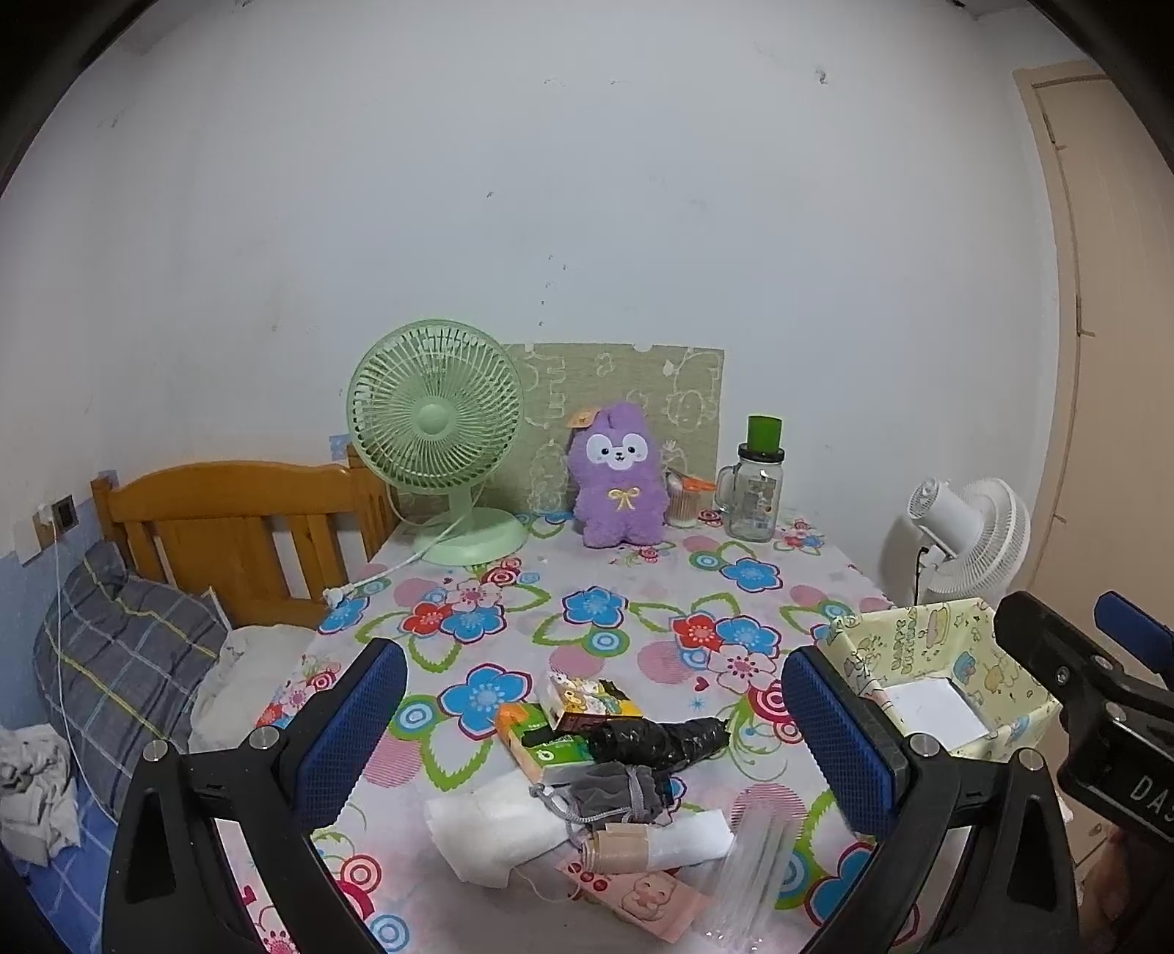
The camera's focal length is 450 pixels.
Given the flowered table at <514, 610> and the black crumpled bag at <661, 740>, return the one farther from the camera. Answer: flowered table
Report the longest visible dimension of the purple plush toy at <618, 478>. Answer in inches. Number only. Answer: 8.8
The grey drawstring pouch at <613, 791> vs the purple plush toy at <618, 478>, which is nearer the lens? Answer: grey drawstring pouch
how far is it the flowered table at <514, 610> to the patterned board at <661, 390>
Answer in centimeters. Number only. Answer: 43.5
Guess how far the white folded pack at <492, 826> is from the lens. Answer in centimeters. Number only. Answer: 23.2
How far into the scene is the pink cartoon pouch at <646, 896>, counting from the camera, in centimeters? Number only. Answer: 19.7
